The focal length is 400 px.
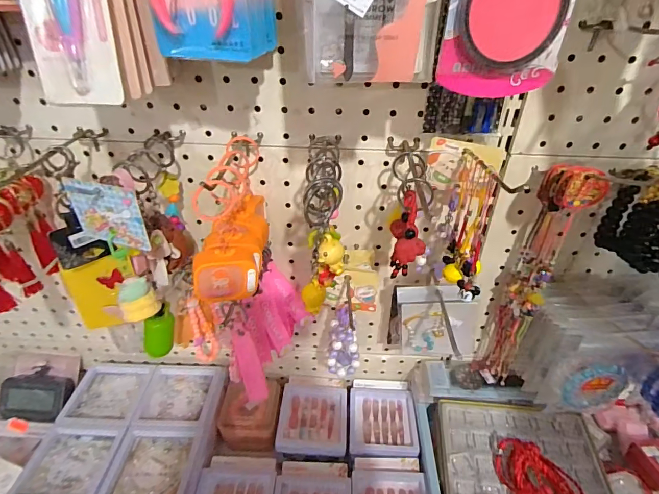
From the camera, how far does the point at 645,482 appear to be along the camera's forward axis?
485 mm

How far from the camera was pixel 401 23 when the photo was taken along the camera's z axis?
21.6 cm

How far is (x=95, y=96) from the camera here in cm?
25.5

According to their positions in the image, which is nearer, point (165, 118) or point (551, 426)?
point (165, 118)

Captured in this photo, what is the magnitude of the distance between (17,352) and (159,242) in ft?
1.320

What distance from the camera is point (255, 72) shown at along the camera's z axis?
1.135 feet

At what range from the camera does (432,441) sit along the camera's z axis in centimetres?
49.4

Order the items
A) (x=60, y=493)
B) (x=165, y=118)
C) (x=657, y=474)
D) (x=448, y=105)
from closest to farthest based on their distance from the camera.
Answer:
(x=448, y=105) < (x=165, y=118) < (x=60, y=493) < (x=657, y=474)

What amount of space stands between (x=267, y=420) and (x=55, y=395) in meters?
0.300

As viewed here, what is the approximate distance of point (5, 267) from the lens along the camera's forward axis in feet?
1.348

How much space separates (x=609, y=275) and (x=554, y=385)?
0.479 feet

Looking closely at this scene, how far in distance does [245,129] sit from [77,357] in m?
0.431

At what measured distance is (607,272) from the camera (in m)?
0.453

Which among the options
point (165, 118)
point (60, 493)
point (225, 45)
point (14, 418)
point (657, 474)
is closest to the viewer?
point (225, 45)

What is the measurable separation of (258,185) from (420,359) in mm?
331

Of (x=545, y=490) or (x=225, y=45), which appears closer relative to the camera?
(x=225, y=45)

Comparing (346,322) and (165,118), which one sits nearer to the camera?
(165,118)

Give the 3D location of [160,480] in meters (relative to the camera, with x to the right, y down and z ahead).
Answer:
(-0.185, 0.256, 0.436)

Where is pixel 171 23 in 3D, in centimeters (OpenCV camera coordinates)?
(-9.9, -14.1, 25.1)

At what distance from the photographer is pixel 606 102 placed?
0.344 meters

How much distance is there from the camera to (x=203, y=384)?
537 mm

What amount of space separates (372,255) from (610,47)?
274mm

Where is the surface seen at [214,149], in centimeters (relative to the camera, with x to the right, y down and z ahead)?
(-11.4, -9.6, 39.2)
